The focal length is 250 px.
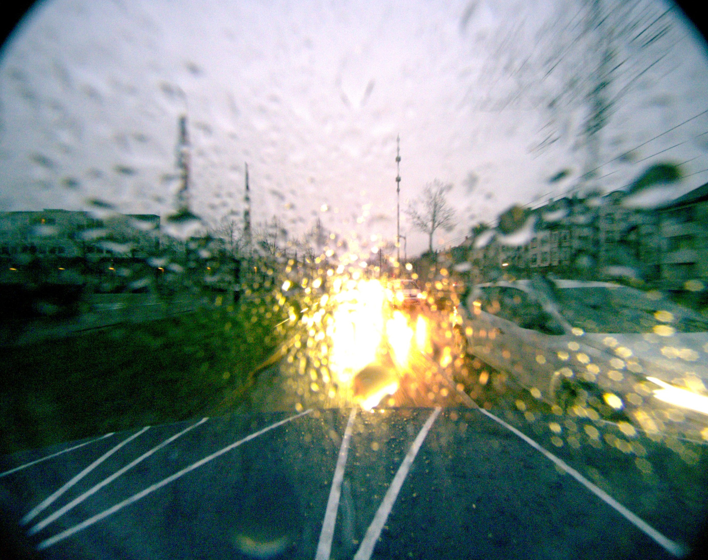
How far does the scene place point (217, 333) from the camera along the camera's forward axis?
757 cm

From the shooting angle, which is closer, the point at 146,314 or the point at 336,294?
the point at 146,314

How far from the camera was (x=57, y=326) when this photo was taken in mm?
8974

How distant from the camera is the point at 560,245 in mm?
45760

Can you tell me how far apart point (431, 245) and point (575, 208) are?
11135 millimetres

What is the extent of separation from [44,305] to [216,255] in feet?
76.1

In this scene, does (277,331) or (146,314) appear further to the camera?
(146,314)

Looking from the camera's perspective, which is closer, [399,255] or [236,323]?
[236,323]

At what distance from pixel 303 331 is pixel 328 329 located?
1.14m

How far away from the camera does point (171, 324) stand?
9.25 m

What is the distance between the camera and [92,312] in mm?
12448

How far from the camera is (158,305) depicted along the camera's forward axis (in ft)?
53.2

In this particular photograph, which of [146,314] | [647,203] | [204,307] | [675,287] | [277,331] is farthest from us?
[647,203]

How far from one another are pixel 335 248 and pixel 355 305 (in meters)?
26.2

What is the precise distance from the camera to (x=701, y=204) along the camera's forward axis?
27.0m

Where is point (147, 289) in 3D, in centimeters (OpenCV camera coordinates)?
(-3311, 108, 3951)

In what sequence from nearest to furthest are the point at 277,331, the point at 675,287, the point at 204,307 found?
the point at 277,331, the point at 204,307, the point at 675,287

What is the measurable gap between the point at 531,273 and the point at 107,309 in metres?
65.1

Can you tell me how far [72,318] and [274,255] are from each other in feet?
97.0

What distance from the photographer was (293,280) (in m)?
49.8

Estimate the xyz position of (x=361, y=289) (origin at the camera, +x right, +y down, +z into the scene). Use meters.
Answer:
(0.44, 0.45, 16.94)

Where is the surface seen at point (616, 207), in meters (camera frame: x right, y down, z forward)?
(47.40, -13.66, 45.14)

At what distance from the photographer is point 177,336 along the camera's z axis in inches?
277
